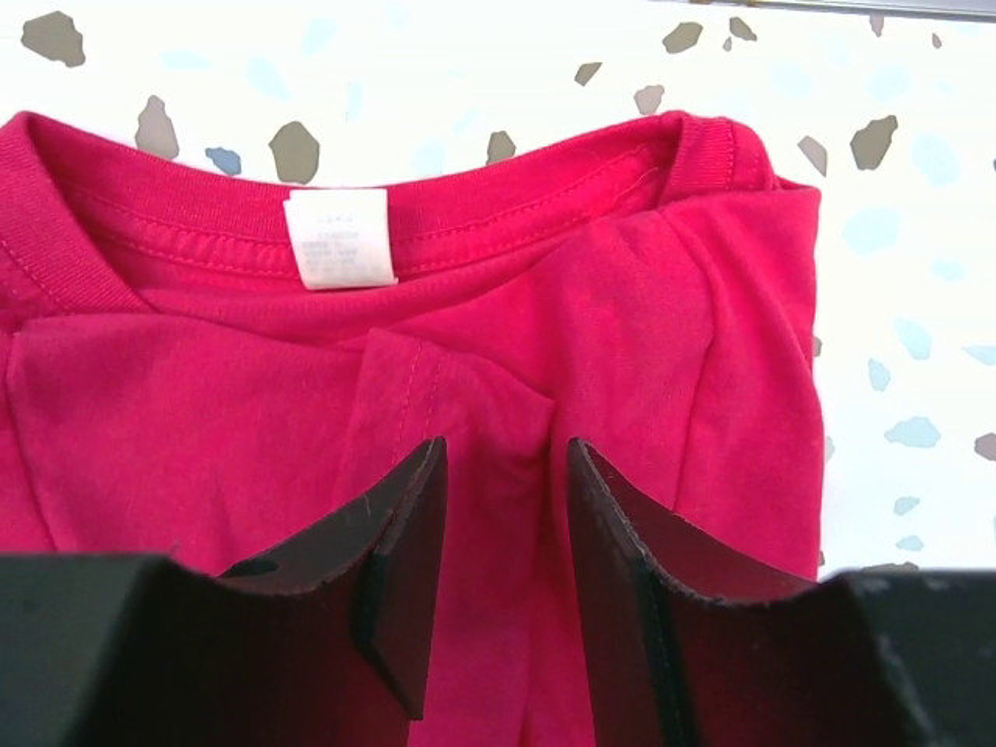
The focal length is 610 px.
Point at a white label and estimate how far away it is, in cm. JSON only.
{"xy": [340, 238], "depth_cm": 16.0}
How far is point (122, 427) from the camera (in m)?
0.161
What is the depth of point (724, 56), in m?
0.189
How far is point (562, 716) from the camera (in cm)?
16.7
